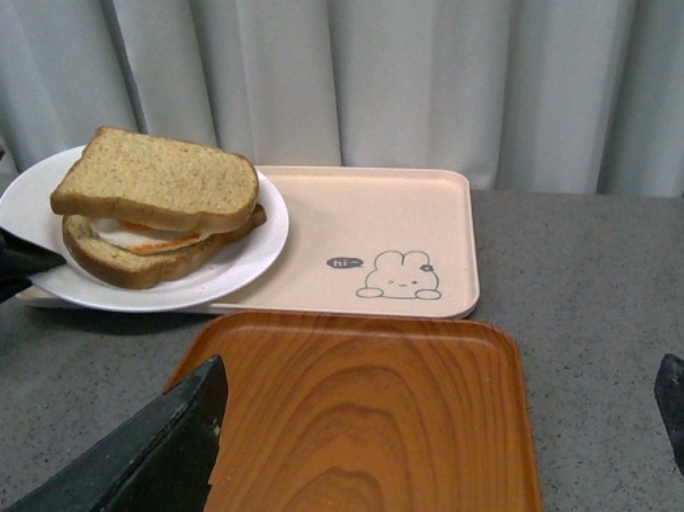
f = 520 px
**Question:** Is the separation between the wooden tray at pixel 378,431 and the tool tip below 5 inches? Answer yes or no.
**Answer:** no

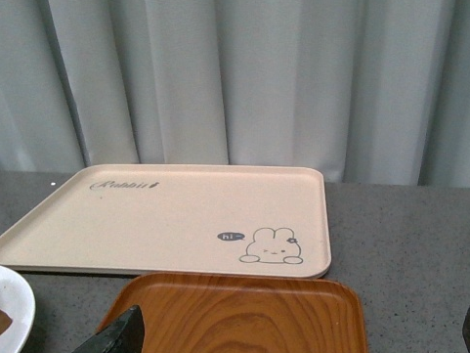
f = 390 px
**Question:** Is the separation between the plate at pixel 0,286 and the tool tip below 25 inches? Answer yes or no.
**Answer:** yes

